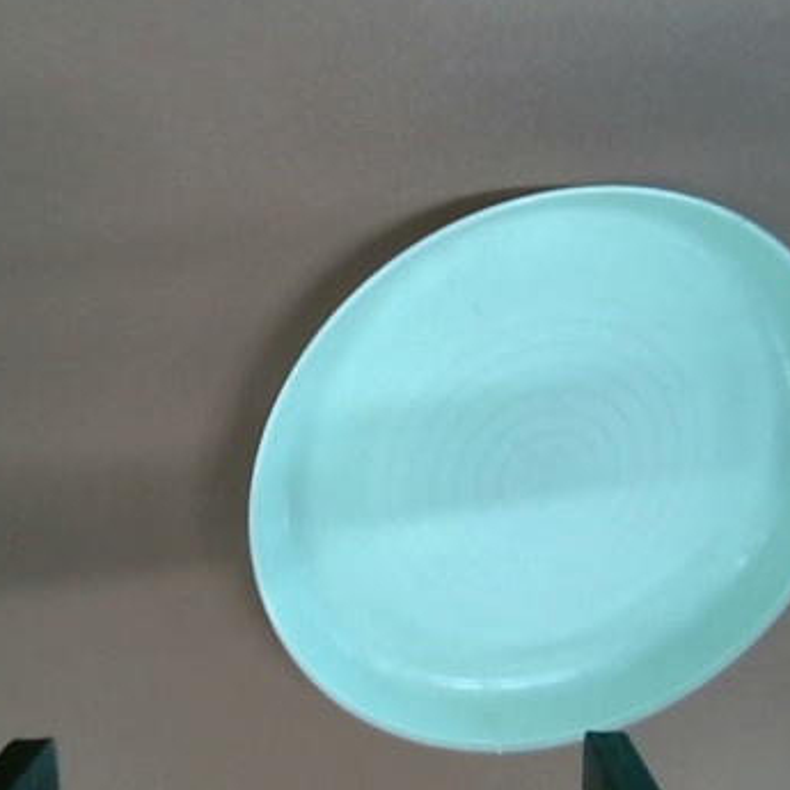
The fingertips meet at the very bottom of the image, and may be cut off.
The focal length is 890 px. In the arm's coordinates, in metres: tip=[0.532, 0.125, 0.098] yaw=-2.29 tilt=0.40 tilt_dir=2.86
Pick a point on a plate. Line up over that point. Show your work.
Plate: pixel (553, 470)
Spot straight below the gripper: (280, 487)
Error right in the picture ≈ 0.084 m
Error up in the picture ≈ -0.008 m
Picture right, in the arm's axes = (cos(yaw), sin(yaw)) = (cos(-2.29), sin(-2.29)) = (-0.659, -0.752)
Picture up, in the arm's axes = (-sin(yaw), cos(yaw)) = (0.752, -0.659)
Move = error right × picture right + error up × picture up = 0.084 × (-0.659, -0.752) + (-0.008) × (0.752, -0.659) = (-0.061, -0.058) m
Target = tip + move = (0.532, 0.125) + (-0.061, -0.058) = (0.471, 0.067) m
Length of the move = √((-0.061)² + (-0.058)²) = 0.084 m
Lined up to begin with (within 0.02 m)? 0.084 ≥ 0.02, so no
